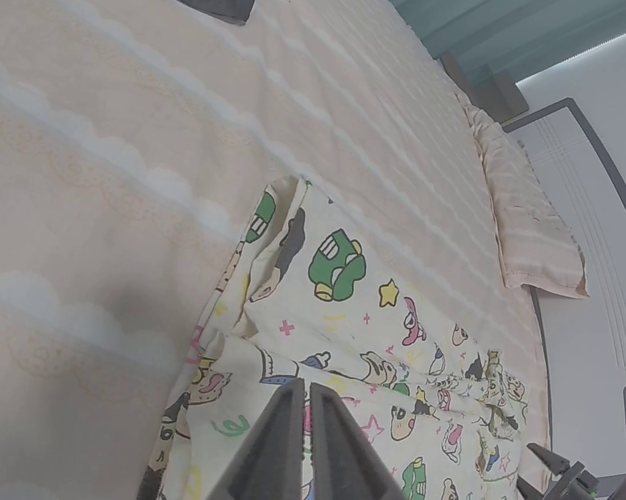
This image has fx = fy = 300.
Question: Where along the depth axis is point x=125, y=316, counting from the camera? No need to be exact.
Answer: 12 centimeters

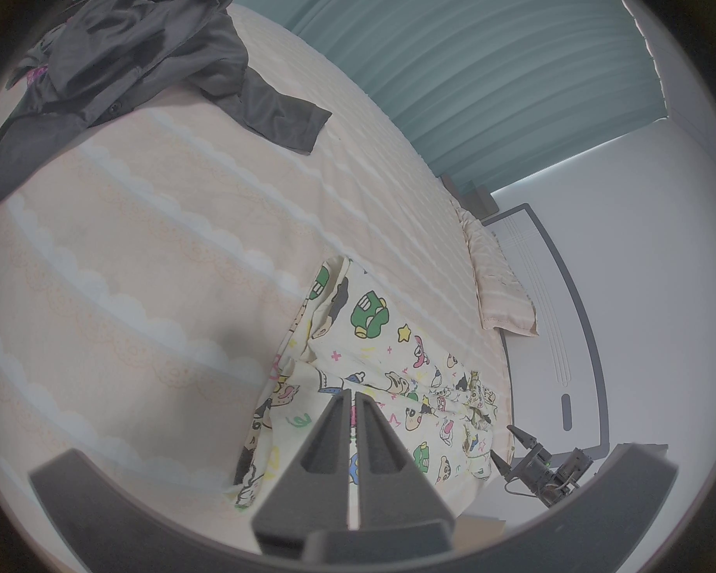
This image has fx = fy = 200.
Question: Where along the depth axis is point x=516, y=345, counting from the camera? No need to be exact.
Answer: 81 centimeters

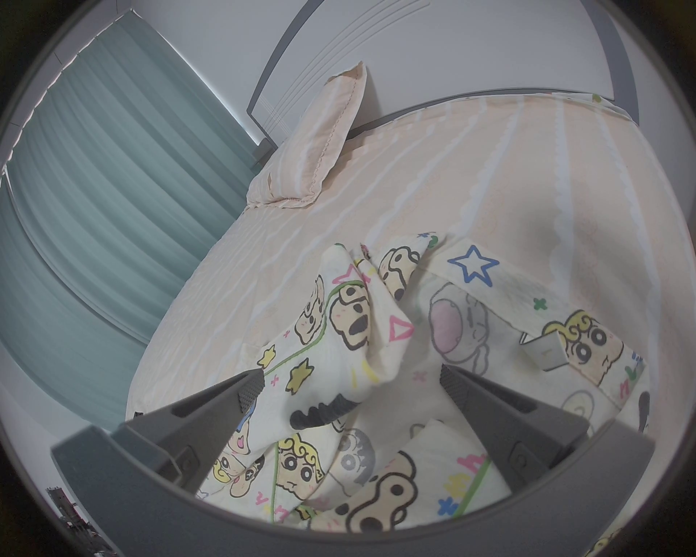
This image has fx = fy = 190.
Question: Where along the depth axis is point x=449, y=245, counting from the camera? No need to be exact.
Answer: 11 centimeters

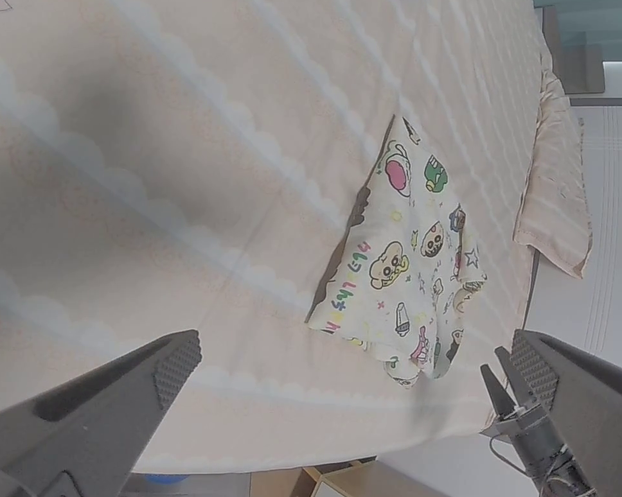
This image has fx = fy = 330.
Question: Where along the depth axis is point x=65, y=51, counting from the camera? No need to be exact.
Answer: 13 centimeters

